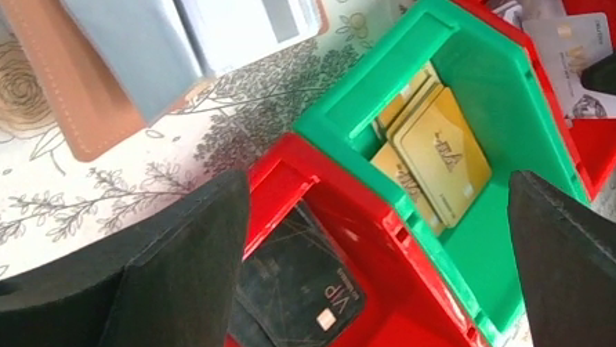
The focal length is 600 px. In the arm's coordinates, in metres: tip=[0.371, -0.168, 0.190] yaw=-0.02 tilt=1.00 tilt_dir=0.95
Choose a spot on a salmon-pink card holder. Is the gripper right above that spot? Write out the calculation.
Salmon-pink card holder: at (24, 26)
Spot straight below the gripper: (173, 118)
Gap right in the image ~ -0.054 m
Gap up in the image ~ 0.038 m
Image right, in the arm's axes = (cos(yaw), sin(yaw)) = (cos(-0.02), sin(-0.02)) = (1.000, -0.020)
Image up, in the arm's axes = (-sin(yaw), cos(yaw)) = (0.020, 1.000)
Move = gap right * image right + gap up * image up = -0.054 * (1.000, -0.020) + 0.038 * (0.020, 1.000) = (-0.053, 0.039) m
Target = tip + move = (0.371, -0.168) + (-0.053, 0.039) = (0.318, -0.129) m
Distance to move = sqrt((-0.053)**2 + 0.039**2) = 0.066 m
Lined up (within 0.02 m)? 0.066 >= 0.02, so no
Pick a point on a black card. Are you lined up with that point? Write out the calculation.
Black card: at (292, 293)
Spot straight below the gripper: (173, 118)
Gap right in the image ~ 0.067 m
Gap up in the image ~ -0.104 m
Image right, in the arm's axes = (cos(yaw), sin(yaw)) = (cos(-0.02), sin(-0.02)) = (1.000, -0.020)
Image up, in the arm's axes = (-sin(yaw), cos(yaw)) = (0.020, 1.000)
Move = gap right * image right + gap up * image up = 0.067 * (1.000, -0.020) + (-0.104) * (0.020, 1.000) = (0.065, -0.105) m
Target = tip + move = (0.371, -0.168) + (0.065, -0.105) = (0.436, -0.273) m
Distance to move = sqrt(0.065**2 + (-0.105)**2) = 0.123 m
Lined up (within 0.02 m)? 0.123 >= 0.02, so no
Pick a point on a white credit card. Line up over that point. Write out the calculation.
White credit card: at (575, 58)
Spot straight below the gripper: (173, 118)
Gap right in the image ~ 0.259 m
Gap up in the image ~ 0.020 m
Image right, in the arm's axes = (cos(yaw), sin(yaw)) = (cos(-0.02), sin(-0.02)) = (1.000, -0.020)
Image up, in the arm's axes = (-sin(yaw), cos(yaw)) = (0.020, 1.000)
Move = gap right * image right + gap up * image up = 0.259 * (1.000, -0.020) + 0.020 * (0.020, 1.000) = (0.259, 0.015) m
Target = tip + move = (0.371, -0.168) + (0.259, 0.015) = (0.630, -0.153) m
Distance to move = sqrt(0.259**2 + 0.015**2) = 0.259 m
Already lined up (within 0.02 m)? 0.259 >= 0.02, so no
